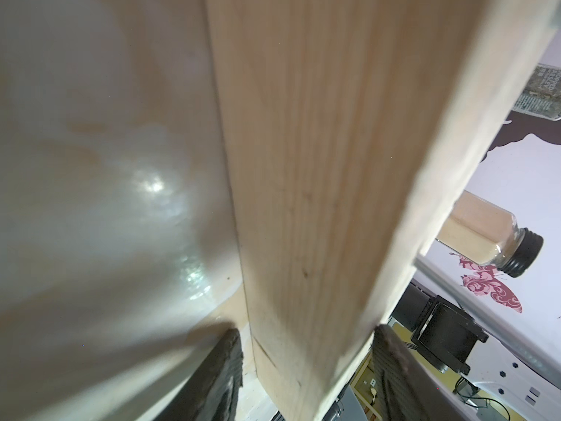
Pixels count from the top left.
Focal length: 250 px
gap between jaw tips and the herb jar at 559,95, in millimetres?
421mm
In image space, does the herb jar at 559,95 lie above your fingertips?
yes
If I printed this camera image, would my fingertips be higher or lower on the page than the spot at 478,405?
higher
